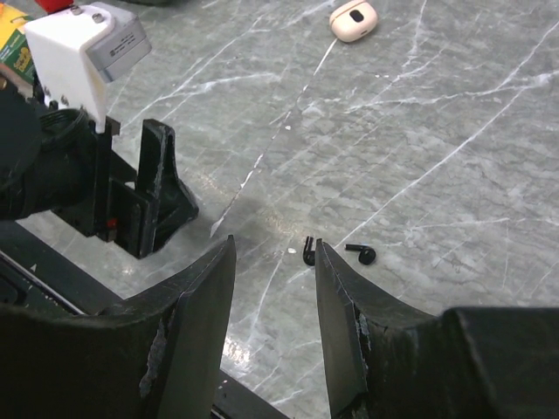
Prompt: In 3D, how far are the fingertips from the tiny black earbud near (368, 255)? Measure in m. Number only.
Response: 0.206

